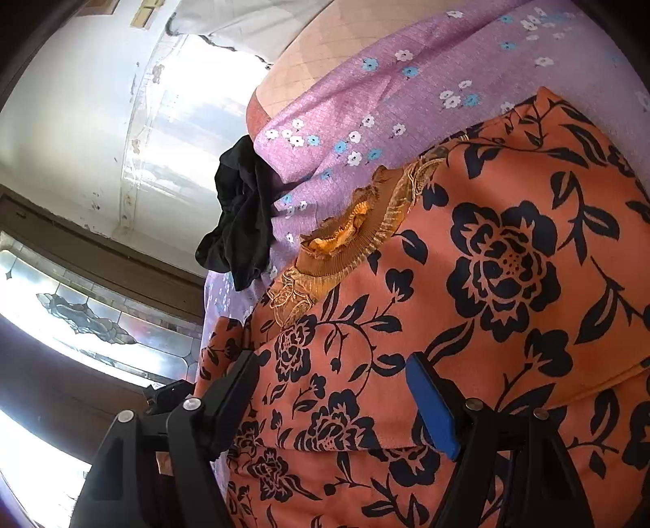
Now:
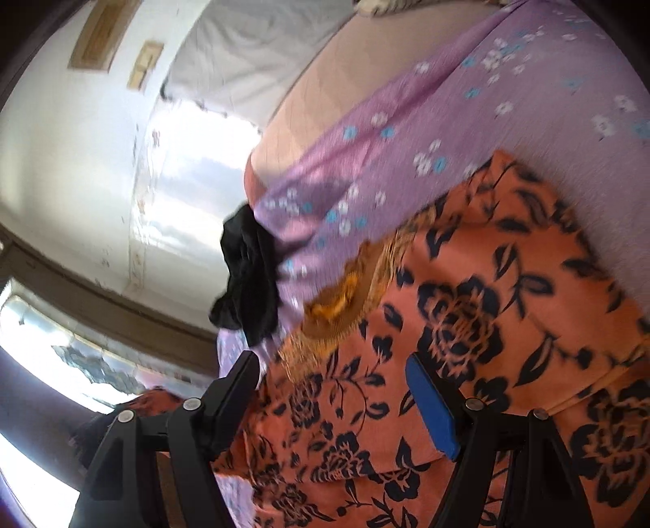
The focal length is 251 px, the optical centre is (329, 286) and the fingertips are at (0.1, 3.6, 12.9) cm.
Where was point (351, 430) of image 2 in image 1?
[350, 388]
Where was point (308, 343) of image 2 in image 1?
[301, 280]
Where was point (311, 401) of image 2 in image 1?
[301, 348]
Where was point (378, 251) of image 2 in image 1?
[396, 176]
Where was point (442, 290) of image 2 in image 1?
[484, 215]
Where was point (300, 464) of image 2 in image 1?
[283, 426]
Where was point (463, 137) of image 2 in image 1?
[499, 79]
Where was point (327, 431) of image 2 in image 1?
[318, 388]
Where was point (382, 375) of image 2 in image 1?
[397, 317]
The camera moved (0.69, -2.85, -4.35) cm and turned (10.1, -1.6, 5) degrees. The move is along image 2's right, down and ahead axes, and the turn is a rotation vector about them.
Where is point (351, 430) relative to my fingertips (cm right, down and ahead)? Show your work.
Match in image 1: (350, 388)
Lens distortion: large, but it has little effect on this depth
Without the rotation = (350, 388) rotated by (-10.1, 1.6, -5) degrees = (371, 442)
Parallax in x = 371 - 351 = 20 px
Pixels from centre = 371 - 329 = 42 px
Depth = (focal length · move right - pixels from centre · move ahead) / parallax = (251 · 0.69 - 42 · (-4.35)) / 20 = (173.19 - (-182.7)) / 20 = 355.89 / 20 = 17.8 cm
Right of the camera ≈ 1.8 cm
Down from the camera ≈ 11.7 cm
Offset = (right, down, depth) - fingertips = (1.8, 11.7, 17.8) - (0.1, 3.6, 12.9) = (1.7, 8.1, 4.9) cm
Would closing now pinch that exact spot? no
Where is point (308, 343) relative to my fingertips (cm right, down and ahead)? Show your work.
Match in image 1: (301, 280)
Lens distortion: too large to triangulate
Depth ≈ 32.6 cm
Right of the camera ≈ -2.9 cm
Down from the camera ≈ 7.6 cm
Offset = (right, down, depth) - fingertips = (-2.9, 7.6, 32.6) - (0.1, 3.6, 12.9) = (-3.0, 4.0, 19.7) cm
Would closing now pinch that exact spot? no
